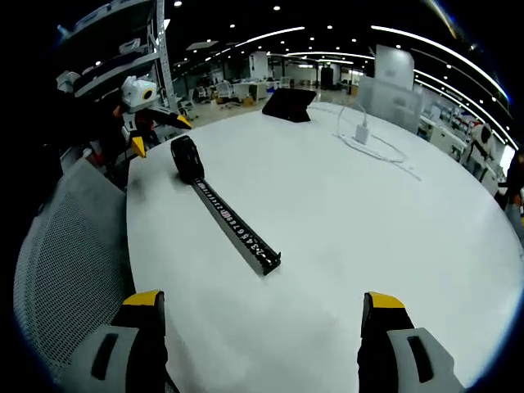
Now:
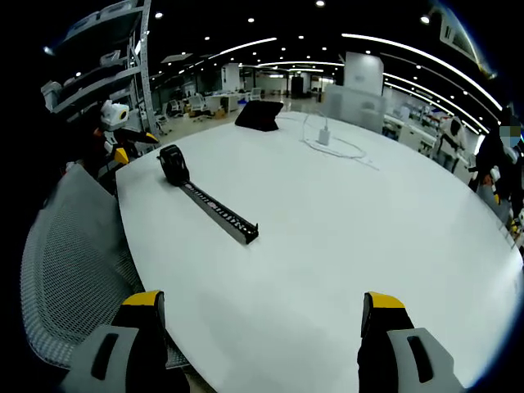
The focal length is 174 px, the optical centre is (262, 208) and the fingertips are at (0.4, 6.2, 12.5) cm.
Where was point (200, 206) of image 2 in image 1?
[210, 208]
